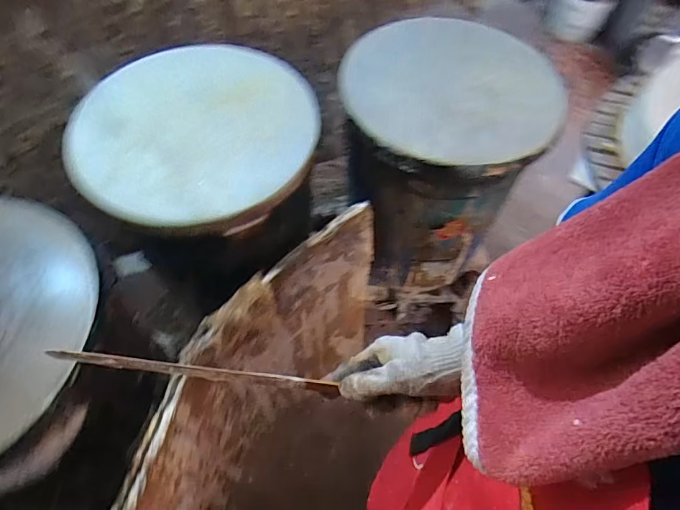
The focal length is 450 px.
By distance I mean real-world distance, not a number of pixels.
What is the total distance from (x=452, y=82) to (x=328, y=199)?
1.869 feet

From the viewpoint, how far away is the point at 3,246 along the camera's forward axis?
1.996 ft

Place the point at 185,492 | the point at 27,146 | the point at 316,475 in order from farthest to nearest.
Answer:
the point at 316,475, the point at 27,146, the point at 185,492

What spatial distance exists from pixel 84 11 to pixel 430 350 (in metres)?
0.908

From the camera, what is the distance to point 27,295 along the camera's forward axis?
58.4cm

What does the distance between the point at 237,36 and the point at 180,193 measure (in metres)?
0.552

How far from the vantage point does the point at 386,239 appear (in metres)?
0.990

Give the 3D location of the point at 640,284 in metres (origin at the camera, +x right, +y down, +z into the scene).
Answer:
(0.125, 0.012, 0.189)

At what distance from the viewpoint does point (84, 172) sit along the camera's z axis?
2.216ft

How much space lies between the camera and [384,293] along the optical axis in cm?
131.3

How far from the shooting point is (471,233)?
0.944 m

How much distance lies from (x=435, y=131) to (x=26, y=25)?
79.0cm

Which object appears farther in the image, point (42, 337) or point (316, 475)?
point (316, 475)

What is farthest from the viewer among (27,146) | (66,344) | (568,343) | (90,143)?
(27,146)

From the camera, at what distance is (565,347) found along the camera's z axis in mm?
227

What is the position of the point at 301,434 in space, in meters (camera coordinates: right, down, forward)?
(-0.113, 0.529, 1.336)

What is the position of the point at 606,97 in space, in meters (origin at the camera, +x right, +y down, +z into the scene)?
(0.514, -0.304, 0.876)

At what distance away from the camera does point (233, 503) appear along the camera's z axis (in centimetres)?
123.5

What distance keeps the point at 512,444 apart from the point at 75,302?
542 mm

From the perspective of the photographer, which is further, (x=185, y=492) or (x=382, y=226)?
(x=382, y=226)

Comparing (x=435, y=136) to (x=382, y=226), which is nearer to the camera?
(x=435, y=136)

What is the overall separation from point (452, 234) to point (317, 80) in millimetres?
574

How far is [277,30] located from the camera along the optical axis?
3.417 ft
